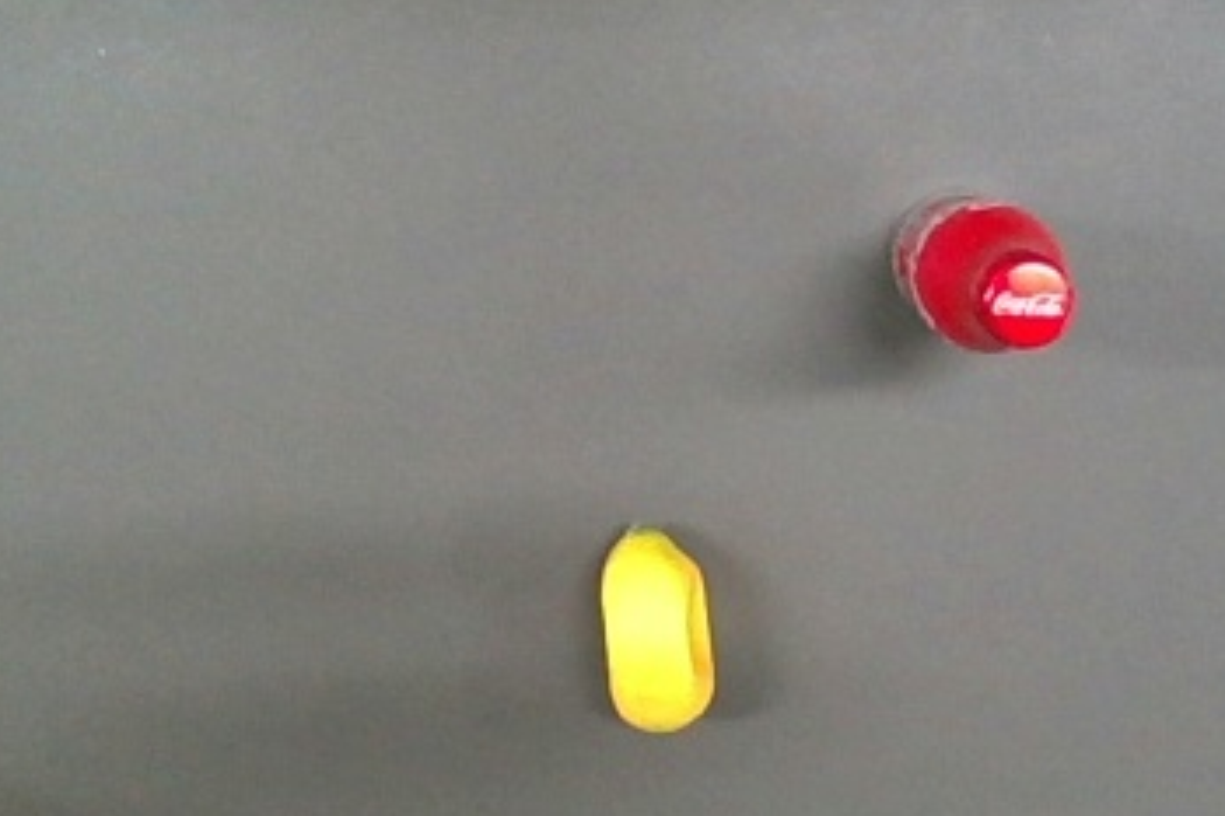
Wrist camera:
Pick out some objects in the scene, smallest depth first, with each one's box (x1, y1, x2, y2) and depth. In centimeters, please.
1. red coca-cola bottle: [892, 196, 1074, 354]; 44.9 cm
2. yellow plastic object: [602, 525, 714, 732]; 55.4 cm

